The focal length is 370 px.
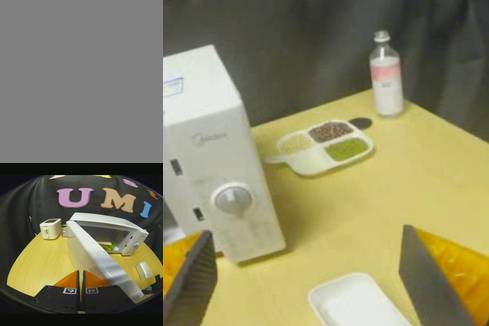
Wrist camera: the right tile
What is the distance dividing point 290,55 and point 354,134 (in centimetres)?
24.4

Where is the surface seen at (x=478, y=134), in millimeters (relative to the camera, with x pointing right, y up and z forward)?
(484, 83, 1072)

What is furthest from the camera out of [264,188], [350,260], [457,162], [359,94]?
[359,94]

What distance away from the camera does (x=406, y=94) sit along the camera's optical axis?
935 millimetres

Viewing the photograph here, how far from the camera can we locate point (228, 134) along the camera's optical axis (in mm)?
347

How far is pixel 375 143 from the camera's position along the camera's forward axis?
0.69 meters

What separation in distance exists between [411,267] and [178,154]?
10.82 inches

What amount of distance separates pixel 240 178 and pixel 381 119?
17.82 inches

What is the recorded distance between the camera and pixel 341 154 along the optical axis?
660mm

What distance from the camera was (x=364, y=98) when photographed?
34.00 inches

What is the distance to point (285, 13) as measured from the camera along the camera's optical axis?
0.69 meters

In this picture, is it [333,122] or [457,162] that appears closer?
[457,162]

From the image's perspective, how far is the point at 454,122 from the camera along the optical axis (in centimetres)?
105.6

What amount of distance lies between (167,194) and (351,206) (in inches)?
10.71

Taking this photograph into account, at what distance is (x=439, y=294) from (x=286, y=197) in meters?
0.49

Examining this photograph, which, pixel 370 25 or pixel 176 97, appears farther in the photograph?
pixel 370 25

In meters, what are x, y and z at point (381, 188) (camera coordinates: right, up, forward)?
(0.090, -0.048, 0.574)

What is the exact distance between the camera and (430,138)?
2.201 ft

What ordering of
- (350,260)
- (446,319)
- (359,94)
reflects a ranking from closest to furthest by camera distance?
1. (446,319)
2. (350,260)
3. (359,94)

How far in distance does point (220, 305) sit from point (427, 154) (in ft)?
1.44

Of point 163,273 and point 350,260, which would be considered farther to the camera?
point 350,260

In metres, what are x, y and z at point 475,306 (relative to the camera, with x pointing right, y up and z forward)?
(0.044, -0.051, 0.094)

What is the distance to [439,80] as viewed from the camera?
98.0 centimetres
